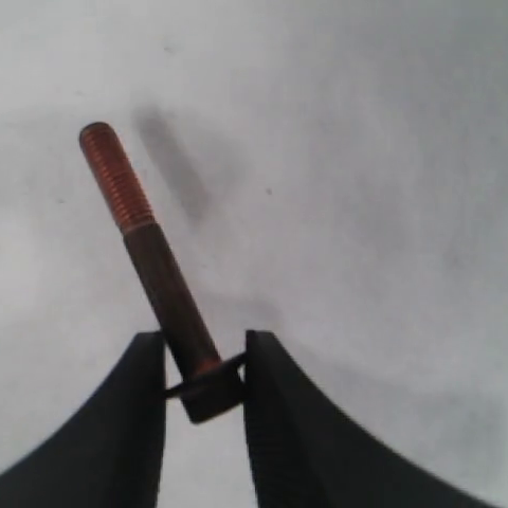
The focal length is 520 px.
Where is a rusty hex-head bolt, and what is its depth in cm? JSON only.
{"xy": [217, 392], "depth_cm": 10.8}
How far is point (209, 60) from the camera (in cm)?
14.1
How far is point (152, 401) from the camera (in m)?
0.094
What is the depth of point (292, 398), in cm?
8.6
